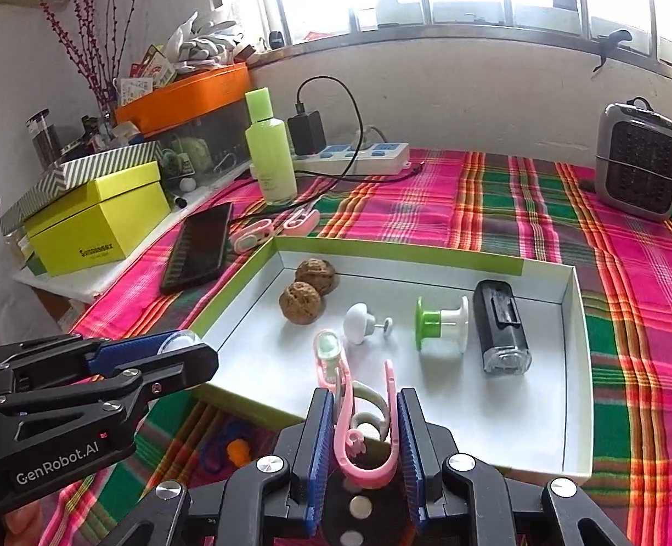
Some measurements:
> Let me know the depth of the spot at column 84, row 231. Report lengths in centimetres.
approx. 41.2 centimetres
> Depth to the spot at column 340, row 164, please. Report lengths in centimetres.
approx. 46.8 centimetres
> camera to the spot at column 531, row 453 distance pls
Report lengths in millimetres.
approx. 134 millimetres
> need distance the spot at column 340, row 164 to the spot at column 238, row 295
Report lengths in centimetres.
approx. 28.5 centimetres
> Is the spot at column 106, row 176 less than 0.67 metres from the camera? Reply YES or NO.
YES
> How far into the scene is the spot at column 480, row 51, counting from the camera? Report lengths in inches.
approx. 17.7 inches
